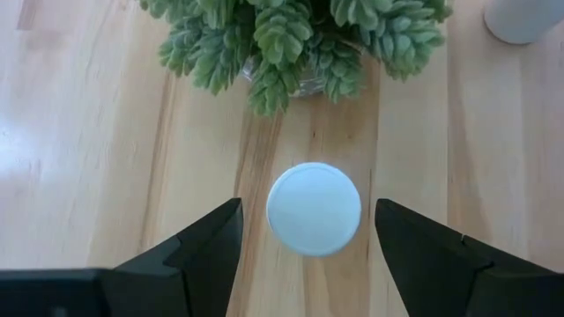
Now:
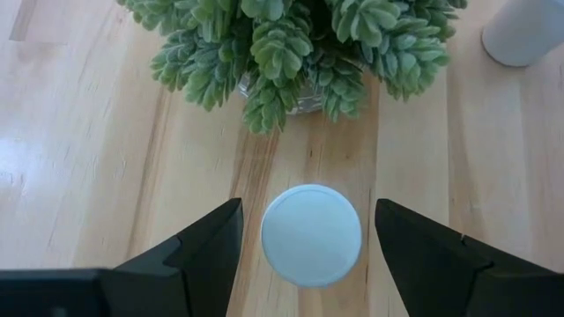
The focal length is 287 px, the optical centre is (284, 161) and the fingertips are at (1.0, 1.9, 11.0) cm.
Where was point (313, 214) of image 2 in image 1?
[315, 190]
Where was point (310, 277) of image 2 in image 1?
[313, 248]
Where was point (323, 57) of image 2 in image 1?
[323, 41]
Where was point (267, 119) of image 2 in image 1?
[271, 101]
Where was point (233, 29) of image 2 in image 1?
[237, 15]
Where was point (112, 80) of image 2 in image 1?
[119, 67]
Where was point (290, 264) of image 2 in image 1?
[294, 235]
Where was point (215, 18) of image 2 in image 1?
[219, 5]
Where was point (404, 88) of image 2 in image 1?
[401, 69]
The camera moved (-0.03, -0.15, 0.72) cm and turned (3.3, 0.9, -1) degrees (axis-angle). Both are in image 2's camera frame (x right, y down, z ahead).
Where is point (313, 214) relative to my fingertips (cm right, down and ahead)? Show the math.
In image 1: (315, 190)
Lens distortion: small
With the camera's turn undone = (315, 190) rotated by (-3.3, -0.9, 1) degrees = (310, 207)
Disparity in y = 207 - 214 = -7 px, too small to triangulate
Depth ≈ 10.4 cm
Right of the camera = (x - centre x) × depth / focal length = (313 - 284) × 10.4 / 287 = 1.1 cm
Down from the camera = (y - centre y) × depth / focal length = (214 - 161) × 10.4 / 287 = 1.9 cm
Offset = (right, down, depth) - fingertips = (1.1, 1.9, 10.4) - (1.0, 1.9, 11.0) = (0.1, 0.0, -0.6) cm
Would closing now pinch that exact spot? yes
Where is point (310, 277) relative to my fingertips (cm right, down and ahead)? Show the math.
In image 1: (313, 248)
Lens distortion: small, but the shift is too small to rely on once the turn is undone
Depth ≈ 10.0 cm
Right of the camera = (x - centre x) × depth / focal length = (310 - 284) × 10.0 / 287 = 0.9 cm
Down from the camera = (y - centre y) × depth / focal length = (277 - 161) × 10.0 / 287 = 4.0 cm
Offset = (right, down, depth) - fingertips = (0.9, 4.0, 10.0) - (1.0, 1.9, 11.0) = (-0.1, 2.1, -1.0) cm
Would closing now pinch that exact spot? maybe
